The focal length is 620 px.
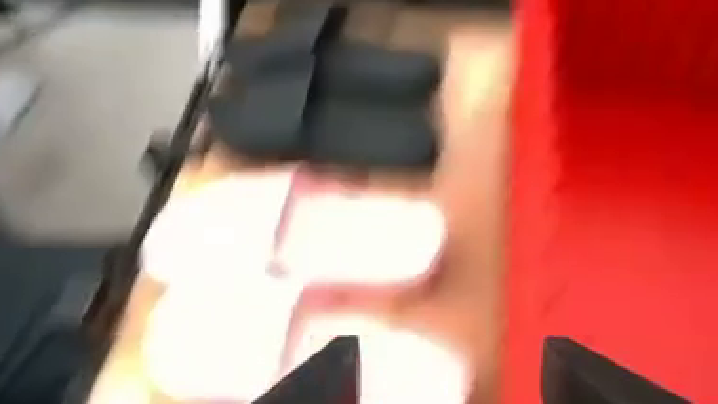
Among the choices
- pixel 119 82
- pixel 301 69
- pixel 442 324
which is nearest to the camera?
pixel 442 324

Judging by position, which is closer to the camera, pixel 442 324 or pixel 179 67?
pixel 442 324

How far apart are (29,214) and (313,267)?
1377 millimetres

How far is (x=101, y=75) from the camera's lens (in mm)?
1899

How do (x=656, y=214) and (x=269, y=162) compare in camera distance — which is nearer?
(x=656, y=214)

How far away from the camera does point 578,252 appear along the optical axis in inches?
18.66

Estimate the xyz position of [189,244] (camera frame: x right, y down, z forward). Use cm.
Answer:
(-13.8, 3.6, 51.0)

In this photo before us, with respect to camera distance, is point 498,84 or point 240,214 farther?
point 498,84

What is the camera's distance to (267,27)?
68.2 cm

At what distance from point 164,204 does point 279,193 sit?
0.137 meters

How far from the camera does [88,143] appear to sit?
1739 millimetres

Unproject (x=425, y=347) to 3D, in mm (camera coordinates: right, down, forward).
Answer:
(48, 106, 440)

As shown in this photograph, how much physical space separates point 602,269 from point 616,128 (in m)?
0.148

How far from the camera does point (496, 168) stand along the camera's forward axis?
570mm

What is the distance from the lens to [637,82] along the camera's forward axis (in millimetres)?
546

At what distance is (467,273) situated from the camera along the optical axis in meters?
0.507

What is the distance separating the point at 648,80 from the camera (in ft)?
1.785

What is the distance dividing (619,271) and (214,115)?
39.5 centimetres

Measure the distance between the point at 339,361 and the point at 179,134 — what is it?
22.09 inches

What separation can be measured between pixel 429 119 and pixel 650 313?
254 mm

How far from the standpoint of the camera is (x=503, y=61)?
2.144 feet

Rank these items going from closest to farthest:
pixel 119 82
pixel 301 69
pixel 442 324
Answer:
pixel 442 324 < pixel 301 69 < pixel 119 82

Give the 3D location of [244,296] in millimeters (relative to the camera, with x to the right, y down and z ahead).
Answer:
(-82, 69, 449)
